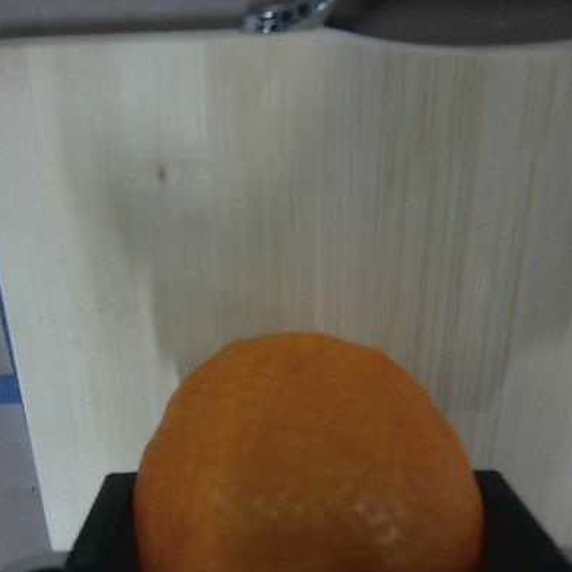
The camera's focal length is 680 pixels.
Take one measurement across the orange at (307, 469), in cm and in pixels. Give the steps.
Physical size ≈ 6.5 cm
Edge pixels: (139, 469), (470, 469)
Size in the image = 470 − 139 = 331 px
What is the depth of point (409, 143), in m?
0.153
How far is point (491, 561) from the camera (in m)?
0.136
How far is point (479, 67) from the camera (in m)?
0.147
